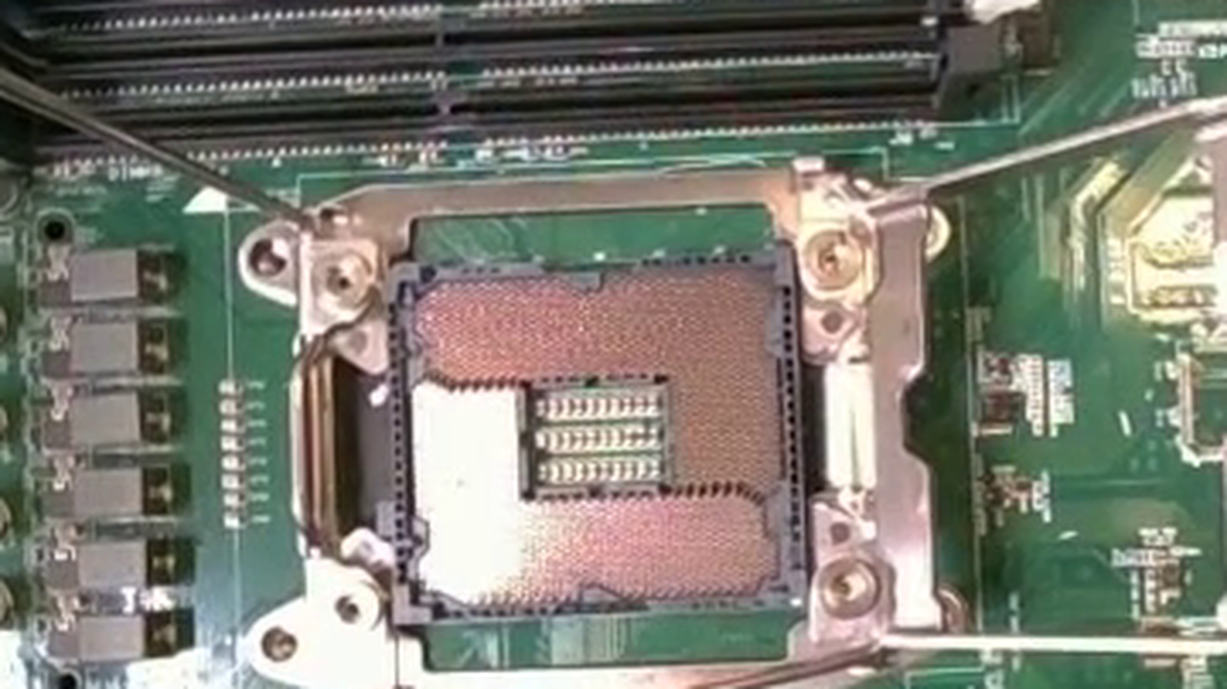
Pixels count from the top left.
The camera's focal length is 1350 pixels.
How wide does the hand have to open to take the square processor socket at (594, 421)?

about 5.8 cm

